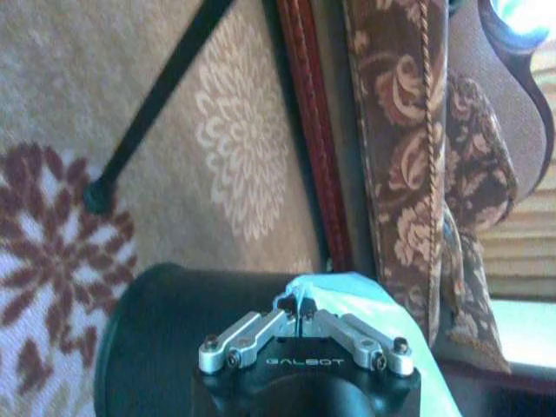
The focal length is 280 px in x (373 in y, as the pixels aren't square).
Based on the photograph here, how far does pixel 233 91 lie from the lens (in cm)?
68.2

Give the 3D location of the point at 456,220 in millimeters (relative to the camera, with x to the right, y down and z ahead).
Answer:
(969, 35, 1552)

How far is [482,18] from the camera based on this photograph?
136.5 centimetres

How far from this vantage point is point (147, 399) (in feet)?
1.144

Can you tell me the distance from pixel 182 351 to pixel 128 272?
14.9 centimetres

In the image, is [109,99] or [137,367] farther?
[109,99]

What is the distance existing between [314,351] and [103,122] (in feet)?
1.307

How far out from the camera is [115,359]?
0.374 m

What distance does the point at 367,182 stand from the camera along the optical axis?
0.818 metres

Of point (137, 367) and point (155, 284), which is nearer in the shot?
point (137, 367)

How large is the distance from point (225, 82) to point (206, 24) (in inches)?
17.25

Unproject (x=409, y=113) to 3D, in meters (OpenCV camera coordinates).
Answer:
(0.321, -0.185, 0.704)

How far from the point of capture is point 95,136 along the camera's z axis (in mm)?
383

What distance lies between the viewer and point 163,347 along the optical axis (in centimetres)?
35.1

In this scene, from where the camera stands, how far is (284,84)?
3.041 ft

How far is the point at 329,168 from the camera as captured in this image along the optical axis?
36.43 inches

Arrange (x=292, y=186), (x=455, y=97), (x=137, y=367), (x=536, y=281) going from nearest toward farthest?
1. (x=137, y=367)
2. (x=292, y=186)
3. (x=455, y=97)
4. (x=536, y=281)

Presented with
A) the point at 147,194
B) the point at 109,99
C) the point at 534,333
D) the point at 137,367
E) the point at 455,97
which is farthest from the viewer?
the point at 534,333

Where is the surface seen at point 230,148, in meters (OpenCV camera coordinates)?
(-0.121, -0.112, 0.669)

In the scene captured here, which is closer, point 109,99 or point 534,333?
point 109,99

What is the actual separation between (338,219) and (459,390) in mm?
510

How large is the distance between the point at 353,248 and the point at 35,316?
0.930 meters

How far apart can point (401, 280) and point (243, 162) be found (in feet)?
2.062
